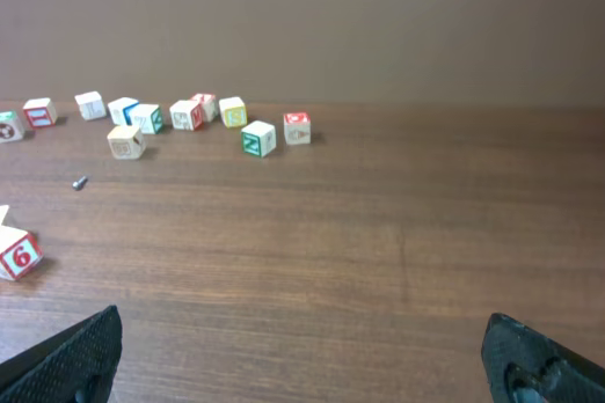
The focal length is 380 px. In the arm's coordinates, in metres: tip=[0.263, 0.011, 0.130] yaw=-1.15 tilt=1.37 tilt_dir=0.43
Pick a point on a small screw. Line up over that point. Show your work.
Small screw: at (78, 184)
Going straight down, the gripper lands: below the picture
Error right in the picture ≈ -0.246 m
Error up in the picture ≈ 0.273 m
Picture right, in the arm's axes = (cos(yaw), sin(yaw)) = (cos(-1.15), sin(-1.15)) = (0.408, -0.913)
Picture up, in the arm's axes = (-sin(yaw), cos(yaw)) = (0.913, 0.408)
Move = error right * picture right + error up * picture up = -0.246 * (0.408, -0.913) + 0.273 * (0.913, 0.408) = (0.149, 0.336) m
Target = tip + move = (0.263, 0.011) + (0.149, 0.336) = (0.412, 0.347) m
Length of the move = sqrt(0.149^2 + 0.336^2) = 0.368 m
Lined up before the move (within 0.02 m)? 0.368 >= 0.02, so no
